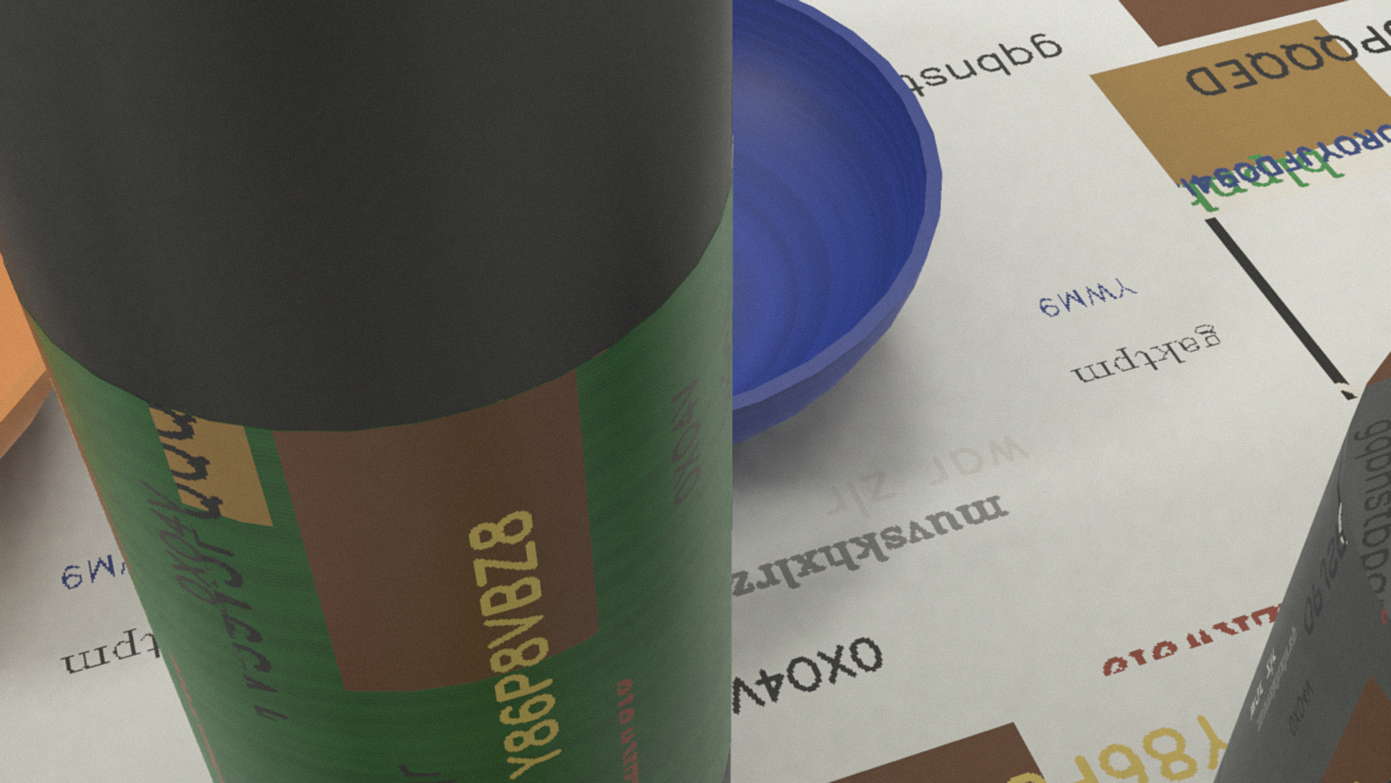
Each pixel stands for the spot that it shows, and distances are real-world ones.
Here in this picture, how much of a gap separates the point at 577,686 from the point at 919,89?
0.842ft

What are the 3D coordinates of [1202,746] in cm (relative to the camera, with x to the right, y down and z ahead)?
(8.7, 6.1, 31.7)

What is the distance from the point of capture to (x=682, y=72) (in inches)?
6.43

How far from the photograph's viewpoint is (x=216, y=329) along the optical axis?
0.16 metres

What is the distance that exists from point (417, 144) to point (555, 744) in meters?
0.09

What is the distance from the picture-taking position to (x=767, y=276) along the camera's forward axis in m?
0.39

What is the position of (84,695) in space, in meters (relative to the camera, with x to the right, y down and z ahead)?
(-0.108, 0.054, 0.327)

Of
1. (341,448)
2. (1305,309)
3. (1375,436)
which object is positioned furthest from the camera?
(1305,309)

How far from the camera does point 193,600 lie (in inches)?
7.83

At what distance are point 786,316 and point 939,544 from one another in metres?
0.06

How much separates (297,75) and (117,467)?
0.06 metres

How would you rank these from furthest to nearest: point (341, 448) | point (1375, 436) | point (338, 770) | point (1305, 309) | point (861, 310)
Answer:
point (1305, 309) > point (861, 310) > point (338, 770) > point (1375, 436) > point (341, 448)

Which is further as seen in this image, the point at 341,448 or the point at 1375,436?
the point at 1375,436

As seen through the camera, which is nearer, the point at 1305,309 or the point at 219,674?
the point at 219,674

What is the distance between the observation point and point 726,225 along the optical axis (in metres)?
0.19

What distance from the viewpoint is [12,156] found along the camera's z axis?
0.15 m

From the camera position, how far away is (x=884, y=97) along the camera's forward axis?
37.7 cm

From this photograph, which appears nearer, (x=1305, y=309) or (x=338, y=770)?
(x=338, y=770)

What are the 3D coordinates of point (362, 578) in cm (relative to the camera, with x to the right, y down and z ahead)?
(-3.3, 1.9, 18.6)

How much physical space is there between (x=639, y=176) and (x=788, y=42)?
24.0cm

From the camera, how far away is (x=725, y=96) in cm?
17.9

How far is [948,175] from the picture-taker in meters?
0.42

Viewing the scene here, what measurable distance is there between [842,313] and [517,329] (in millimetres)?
206
